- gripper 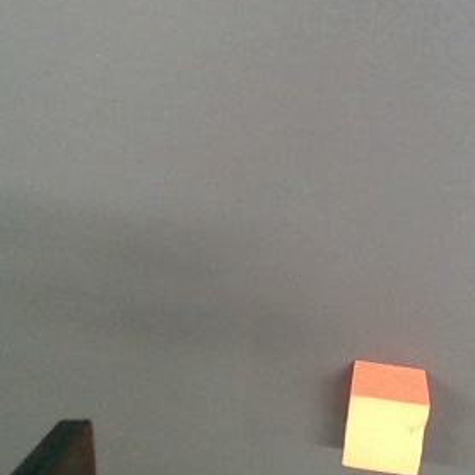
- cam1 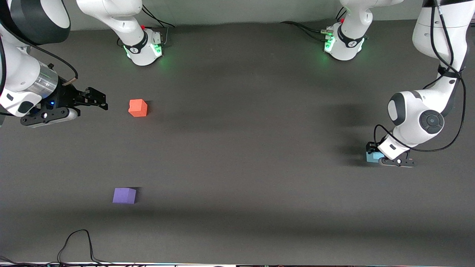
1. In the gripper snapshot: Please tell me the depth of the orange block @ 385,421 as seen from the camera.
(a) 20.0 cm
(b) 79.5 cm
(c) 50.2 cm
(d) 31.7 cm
c
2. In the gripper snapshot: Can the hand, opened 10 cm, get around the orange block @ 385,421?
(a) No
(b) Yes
b
